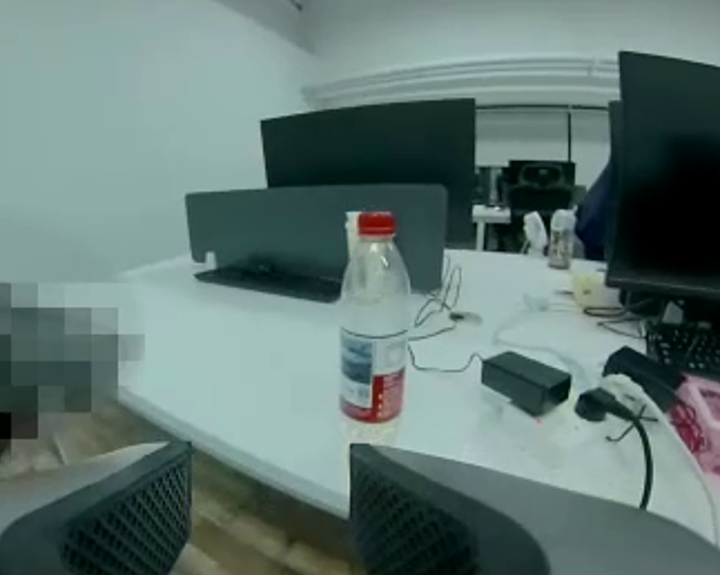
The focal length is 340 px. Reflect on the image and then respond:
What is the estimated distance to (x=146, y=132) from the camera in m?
1.513

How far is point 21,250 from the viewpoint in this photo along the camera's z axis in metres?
0.977

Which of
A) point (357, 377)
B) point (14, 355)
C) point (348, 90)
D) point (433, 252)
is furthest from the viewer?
point (348, 90)

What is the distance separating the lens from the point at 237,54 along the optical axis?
6.915ft

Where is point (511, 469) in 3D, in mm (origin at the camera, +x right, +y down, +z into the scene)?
(151, 171, 303)

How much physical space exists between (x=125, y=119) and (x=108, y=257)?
76.8cm

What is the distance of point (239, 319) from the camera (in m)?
0.627

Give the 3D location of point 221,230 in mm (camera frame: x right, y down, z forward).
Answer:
(-405, -170, 928)

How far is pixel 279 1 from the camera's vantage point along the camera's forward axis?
2.534 metres

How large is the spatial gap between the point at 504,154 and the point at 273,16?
2.520 metres

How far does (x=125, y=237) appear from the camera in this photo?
4.837 ft

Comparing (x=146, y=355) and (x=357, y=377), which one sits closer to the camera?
(x=357, y=377)

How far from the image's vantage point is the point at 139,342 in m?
0.507

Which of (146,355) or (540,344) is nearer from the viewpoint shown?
(146,355)

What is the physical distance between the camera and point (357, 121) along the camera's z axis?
2.741 ft

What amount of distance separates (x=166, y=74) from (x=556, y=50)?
303.1cm

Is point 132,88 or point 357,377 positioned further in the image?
point 132,88

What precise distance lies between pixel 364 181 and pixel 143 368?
0.702 metres

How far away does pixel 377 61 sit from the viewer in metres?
2.908

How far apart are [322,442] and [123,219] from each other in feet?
5.597

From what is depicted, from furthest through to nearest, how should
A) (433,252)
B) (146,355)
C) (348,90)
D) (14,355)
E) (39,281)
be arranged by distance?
(348,90) > (39,281) > (433,252) > (146,355) > (14,355)

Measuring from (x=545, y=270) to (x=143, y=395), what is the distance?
3.603 ft

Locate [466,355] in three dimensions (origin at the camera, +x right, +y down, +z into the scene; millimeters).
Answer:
(167, 104, 525)
